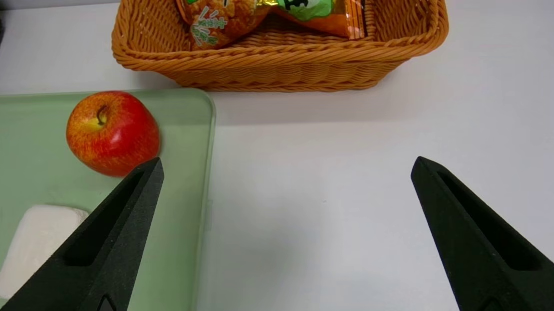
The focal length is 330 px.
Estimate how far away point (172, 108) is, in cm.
35.8
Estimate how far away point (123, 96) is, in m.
0.289
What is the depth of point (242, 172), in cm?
32.4
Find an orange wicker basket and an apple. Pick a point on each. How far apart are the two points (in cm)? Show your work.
Orange wicker basket: pixel (285, 59), depth ≈ 26.5 cm
Apple: pixel (112, 135), depth ≈ 27.5 cm
Gap across the image ≈ 15.9 cm
Depth gap = 27.5 - 26.5 = 1.0 cm
Straight-line distance = √(gap across the image² + depth gap²) = √(15.9² + 1.0²) = 15.9 cm
